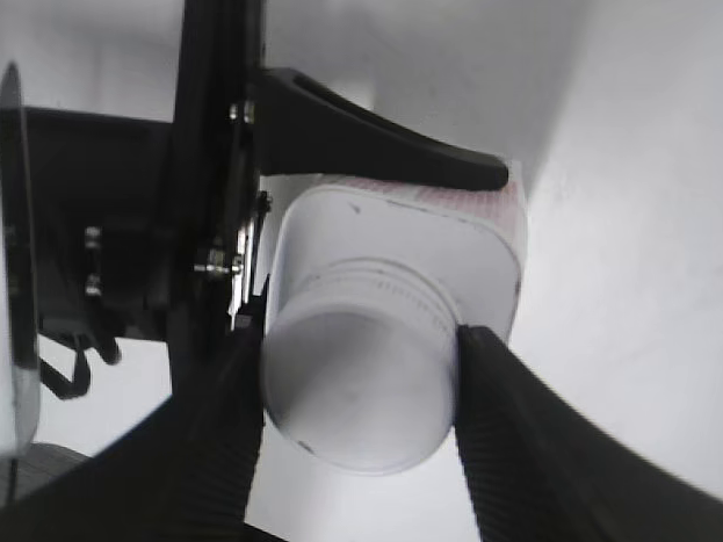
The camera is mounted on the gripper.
- the cap at (359, 390)–the bottle at (481, 243) distance (m): 0.04
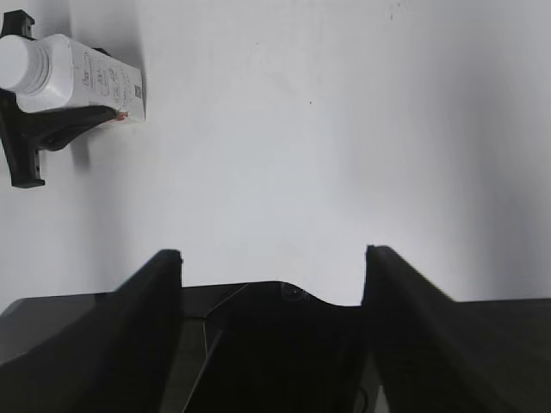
- the surface at (160, 269)–the bottle at (82, 77) distance (m): 0.31
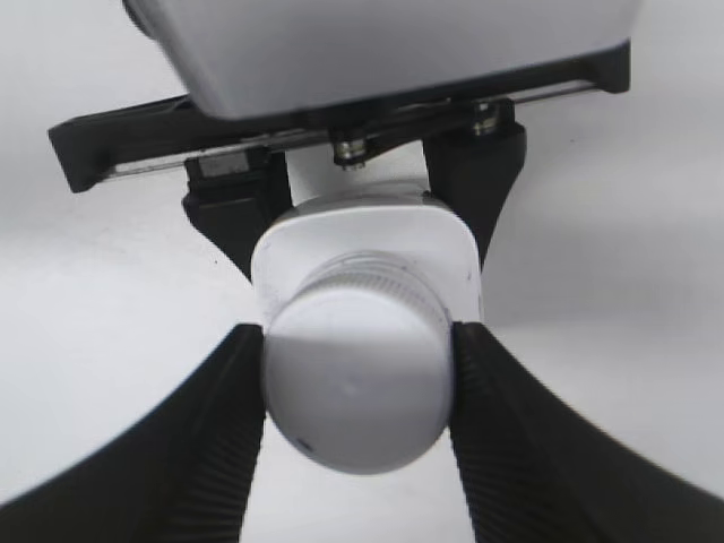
- the cap at (356, 379)–the surface at (69, 389) distance (m): 0.20
